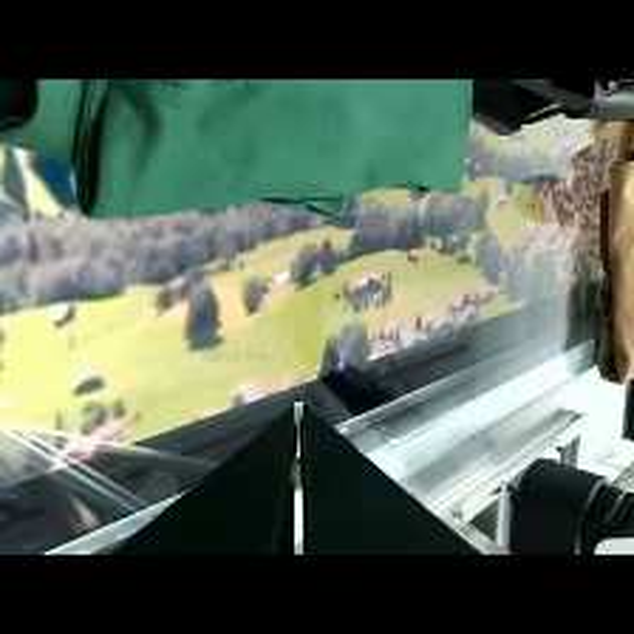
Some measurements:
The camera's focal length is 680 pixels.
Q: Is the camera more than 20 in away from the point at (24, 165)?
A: No.
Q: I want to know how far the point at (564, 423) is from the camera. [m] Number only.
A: 0.835
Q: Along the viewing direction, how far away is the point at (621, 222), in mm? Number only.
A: 780
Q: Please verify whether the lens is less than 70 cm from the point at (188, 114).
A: Yes.
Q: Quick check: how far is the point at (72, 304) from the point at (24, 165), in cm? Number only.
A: 6.6
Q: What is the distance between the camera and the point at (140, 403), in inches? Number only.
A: 14.2
